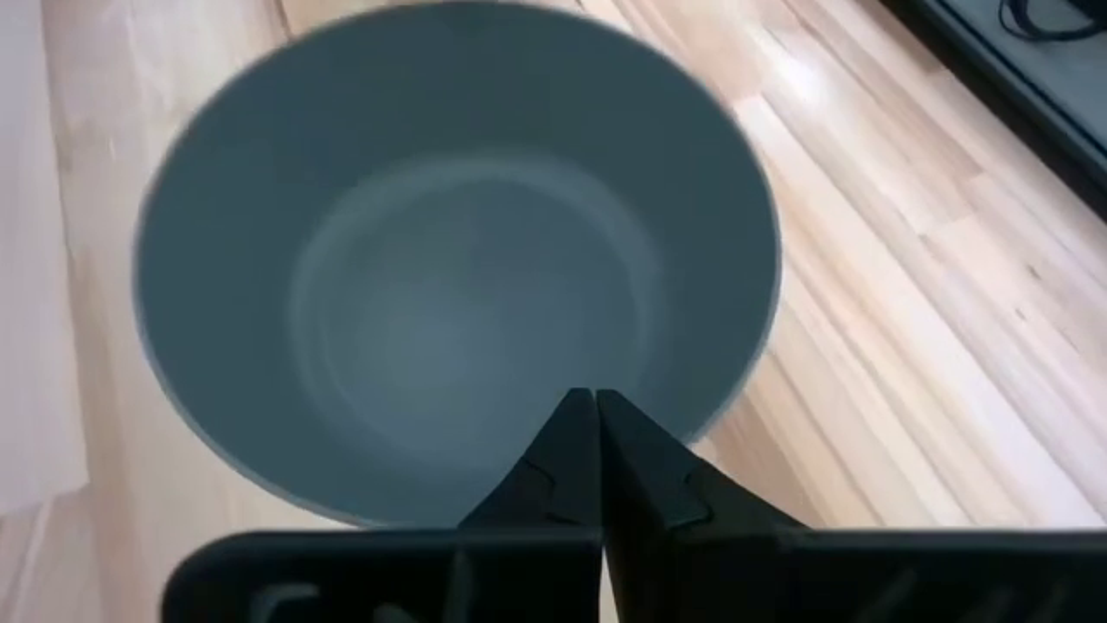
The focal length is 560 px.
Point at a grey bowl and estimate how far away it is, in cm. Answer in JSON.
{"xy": [459, 234], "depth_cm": 20.4}
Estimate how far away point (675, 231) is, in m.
0.18
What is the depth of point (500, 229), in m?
0.20
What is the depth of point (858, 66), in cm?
37.0
